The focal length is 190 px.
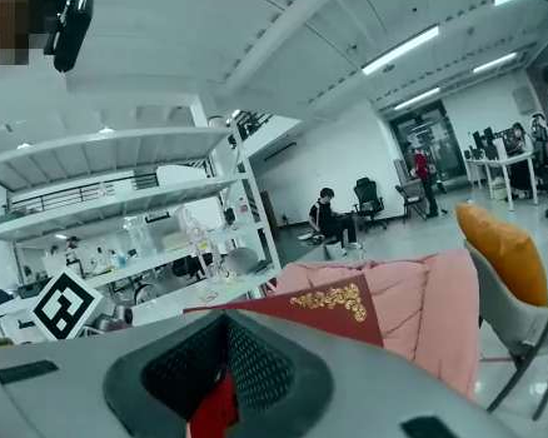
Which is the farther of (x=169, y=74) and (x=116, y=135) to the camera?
(x=169, y=74)

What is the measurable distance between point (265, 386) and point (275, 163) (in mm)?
5753

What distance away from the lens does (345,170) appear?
179.46 inches

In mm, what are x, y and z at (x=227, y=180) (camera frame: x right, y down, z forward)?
(-342, -286, 1357)

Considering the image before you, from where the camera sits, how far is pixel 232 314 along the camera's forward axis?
0.100m

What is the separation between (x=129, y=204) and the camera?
100.3cm

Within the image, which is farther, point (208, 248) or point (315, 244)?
point (315, 244)

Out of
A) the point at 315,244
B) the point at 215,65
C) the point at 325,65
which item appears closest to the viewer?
the point at 215,65

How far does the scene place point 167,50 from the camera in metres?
1.265

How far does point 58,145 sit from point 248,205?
4.606 ft

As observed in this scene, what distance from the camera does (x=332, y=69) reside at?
2.590 m

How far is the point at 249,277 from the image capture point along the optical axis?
1.487 m

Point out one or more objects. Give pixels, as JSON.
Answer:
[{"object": "red cover", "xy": [334, 307]}]

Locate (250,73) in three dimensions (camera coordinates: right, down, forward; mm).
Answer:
(-195, -1744, 1918)

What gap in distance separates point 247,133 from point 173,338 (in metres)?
5.394

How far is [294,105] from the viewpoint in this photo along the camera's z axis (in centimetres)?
326.9

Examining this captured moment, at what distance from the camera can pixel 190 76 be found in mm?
1774

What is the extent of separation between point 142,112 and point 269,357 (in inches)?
124.58
